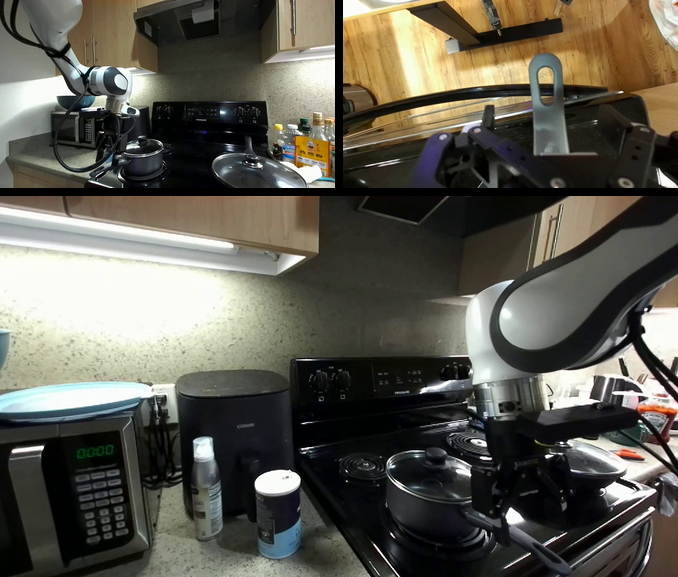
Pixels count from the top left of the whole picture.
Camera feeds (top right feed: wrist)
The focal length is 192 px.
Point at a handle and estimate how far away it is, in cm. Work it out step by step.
Location: (549, 125)
Edges: (532, 105), (564, 103)
Span in pixels = √((564 - 532)² + (105 - 103)²) = 32 px
Physical span ≈ 2.7 cm
Depth = focal length × physical span / span in pixels = 192 × 2.7 / 32 = 16.2 cm
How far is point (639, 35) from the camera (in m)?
1.12
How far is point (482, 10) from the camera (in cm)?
115.8
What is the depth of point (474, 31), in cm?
98.1
